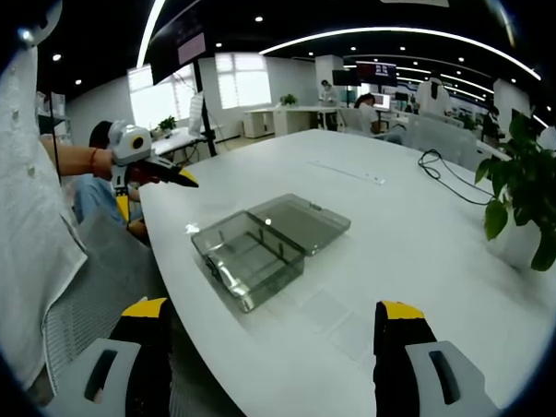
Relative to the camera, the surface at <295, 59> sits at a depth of 5175 mm.
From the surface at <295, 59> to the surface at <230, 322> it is 7215 mm.
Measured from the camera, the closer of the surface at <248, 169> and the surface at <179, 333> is the surface at <179, 333>.
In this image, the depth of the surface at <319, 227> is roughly 343 mm.
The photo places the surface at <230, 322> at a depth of 220 mm.
